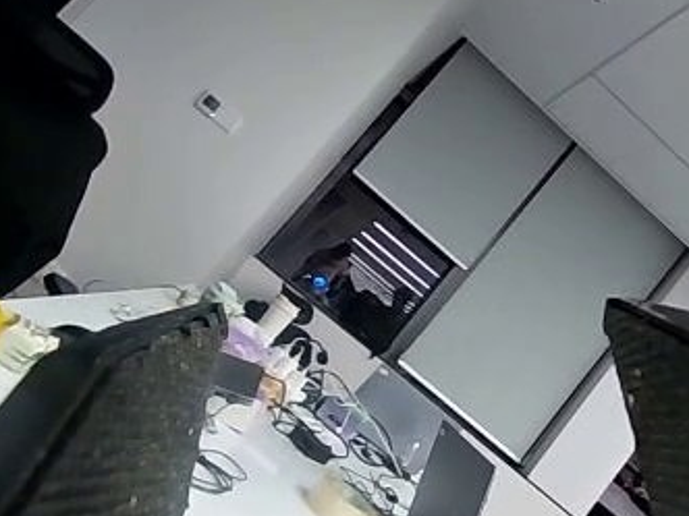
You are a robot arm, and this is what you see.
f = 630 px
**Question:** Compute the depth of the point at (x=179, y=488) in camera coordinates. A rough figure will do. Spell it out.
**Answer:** Nine centimetres

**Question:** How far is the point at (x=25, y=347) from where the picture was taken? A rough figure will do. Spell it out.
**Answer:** Sixty-six centimetres

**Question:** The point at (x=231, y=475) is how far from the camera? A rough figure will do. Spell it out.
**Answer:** Eighty-three centimetres

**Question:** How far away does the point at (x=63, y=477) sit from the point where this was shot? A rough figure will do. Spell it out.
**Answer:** Six centimetres

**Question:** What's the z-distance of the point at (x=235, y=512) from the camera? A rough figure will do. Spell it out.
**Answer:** Seventy-four centimetres

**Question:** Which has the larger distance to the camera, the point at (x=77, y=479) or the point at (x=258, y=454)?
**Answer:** The point at (x=258, y=454)

